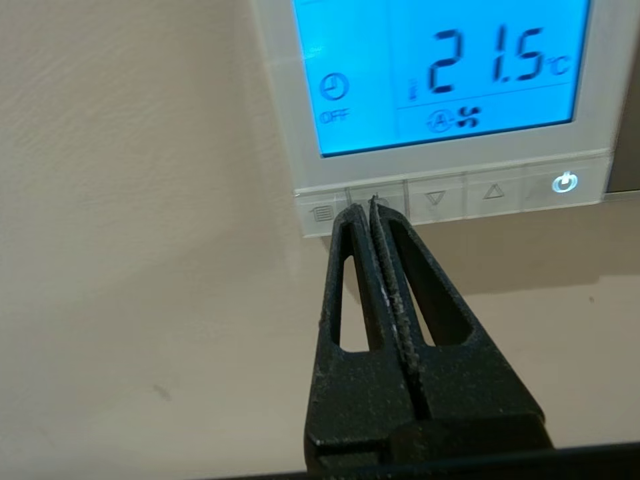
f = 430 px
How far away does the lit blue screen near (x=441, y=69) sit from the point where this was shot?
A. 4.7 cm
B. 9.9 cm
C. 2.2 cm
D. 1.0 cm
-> B.
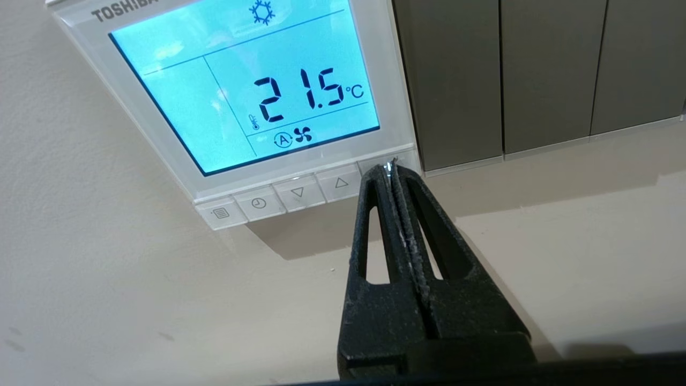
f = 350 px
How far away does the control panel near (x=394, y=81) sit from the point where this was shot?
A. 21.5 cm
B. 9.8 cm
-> B.
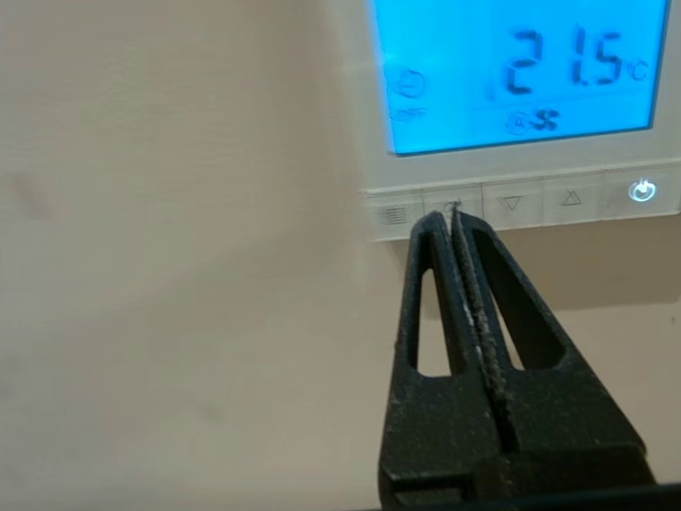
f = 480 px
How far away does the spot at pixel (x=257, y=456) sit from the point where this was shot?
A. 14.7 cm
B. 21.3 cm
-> B.
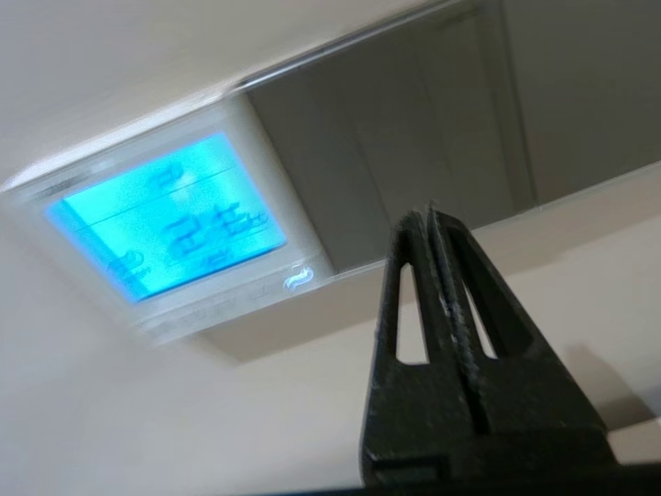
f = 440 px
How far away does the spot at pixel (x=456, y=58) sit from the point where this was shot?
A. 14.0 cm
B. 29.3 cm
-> A.
